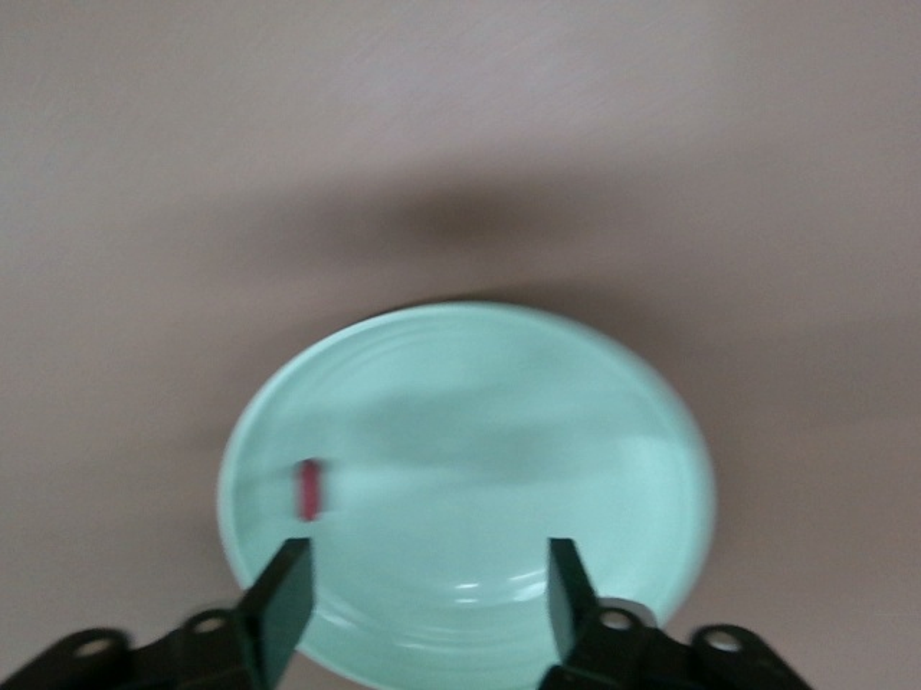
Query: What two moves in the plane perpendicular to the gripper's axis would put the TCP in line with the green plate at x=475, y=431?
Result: You'd move 1.5 centimetres right and 2.2 centimetres up.
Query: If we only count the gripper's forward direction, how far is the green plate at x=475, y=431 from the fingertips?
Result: The green plate at x=475, y=431: 7.3 centimetres.
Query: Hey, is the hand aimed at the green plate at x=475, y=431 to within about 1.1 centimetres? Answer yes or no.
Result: no
